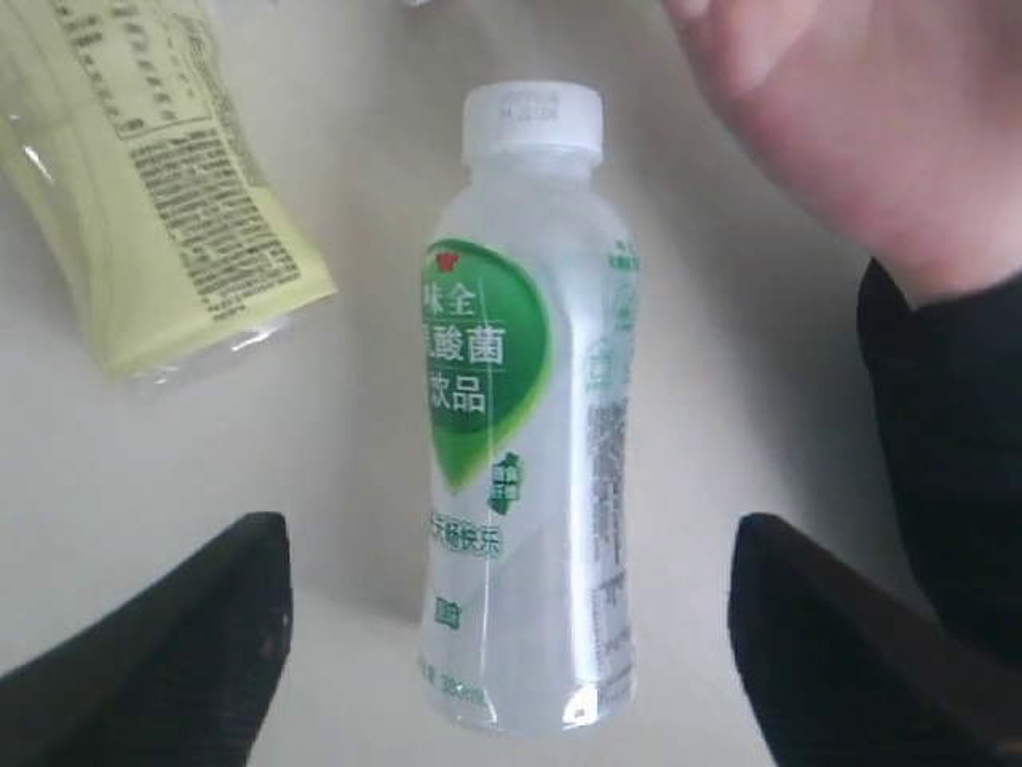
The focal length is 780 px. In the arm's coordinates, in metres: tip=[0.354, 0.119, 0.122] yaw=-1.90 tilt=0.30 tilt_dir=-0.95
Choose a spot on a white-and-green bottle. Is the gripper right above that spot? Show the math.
White-and-green bottle: pixel (511, 416)
Going straight down, the gripper lands at: (446, 436)
Error right in the image ≈ 0.016 m
Error up in the image ≈ 0.008 m
Image right, in the arm's axes = (cos(yaw), sin(yaw)) = (cos(-1.90), sin(-1.90)) = (-0.323, -0.946)
Image up, in the arm's axes = (-sin(yaw), cos(yaw)) = (0.946, -0.323)
Move = error right × image right + error up × image up = 0.016 × (-0.323, -0.946) + 0.008 × (0.946, -0.323) = (0.002, -0.018) m
Target = tip + move = (0.354, 0.119) + (0.002, -0.018) = (0.356, 0.101) m
Length of the move = √(0.002² + (-0.018)²) = 0.018 m
Lined up (within 0.02 m)? 0.018 < 0.02, so yes
